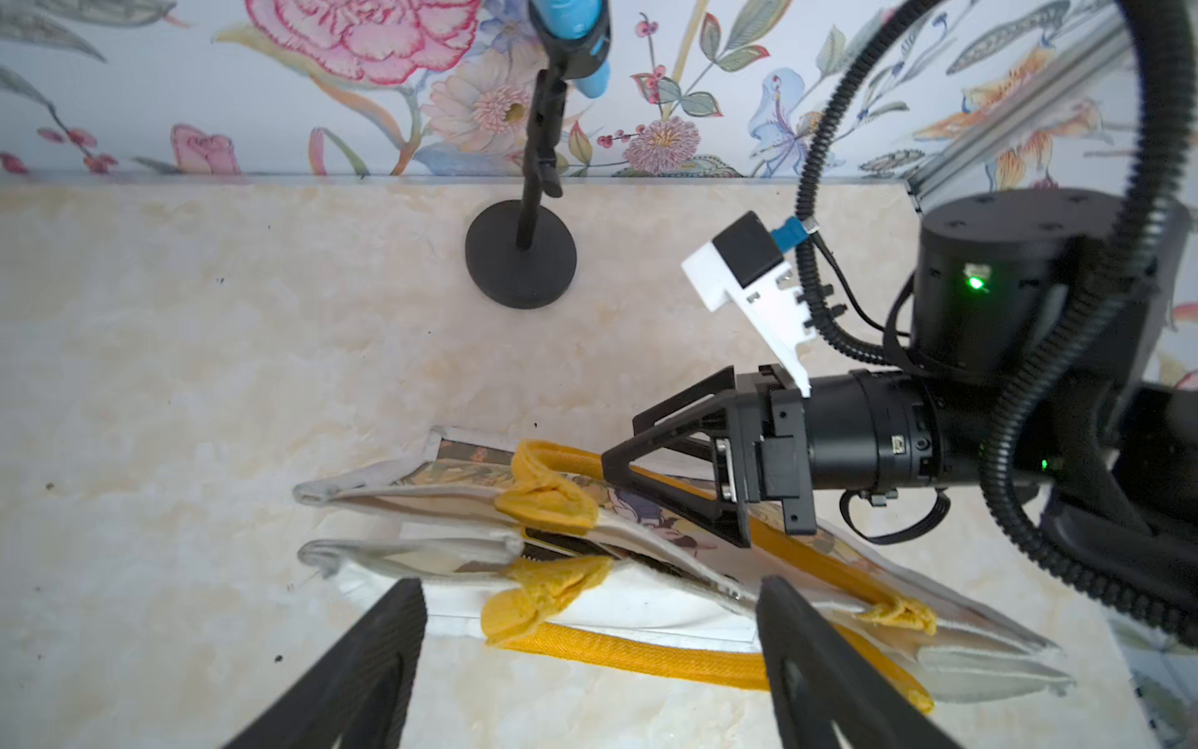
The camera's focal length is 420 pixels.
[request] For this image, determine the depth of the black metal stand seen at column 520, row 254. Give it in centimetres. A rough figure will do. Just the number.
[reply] 41
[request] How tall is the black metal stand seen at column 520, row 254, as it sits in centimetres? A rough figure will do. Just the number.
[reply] 19
